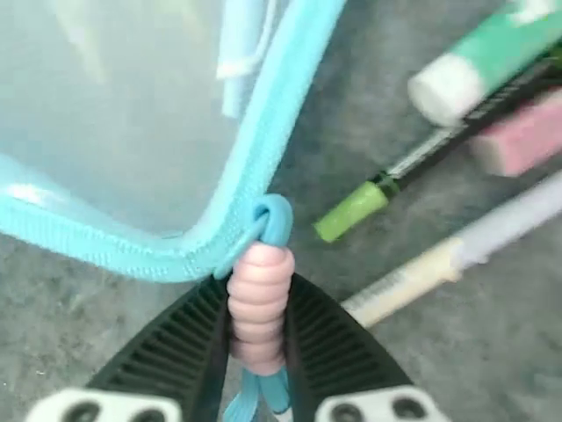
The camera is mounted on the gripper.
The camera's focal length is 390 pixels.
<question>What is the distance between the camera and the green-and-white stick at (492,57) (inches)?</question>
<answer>4.8</answer>
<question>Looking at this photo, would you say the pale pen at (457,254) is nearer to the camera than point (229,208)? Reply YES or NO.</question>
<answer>NO</answer>
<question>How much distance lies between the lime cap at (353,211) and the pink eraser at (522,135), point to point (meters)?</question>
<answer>0.060</answer>
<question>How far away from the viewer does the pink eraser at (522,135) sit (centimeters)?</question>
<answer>13.1</answer>
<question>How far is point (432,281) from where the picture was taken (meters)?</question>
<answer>0.145</answer>
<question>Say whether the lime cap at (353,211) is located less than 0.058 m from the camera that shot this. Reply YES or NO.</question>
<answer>NO</answer>
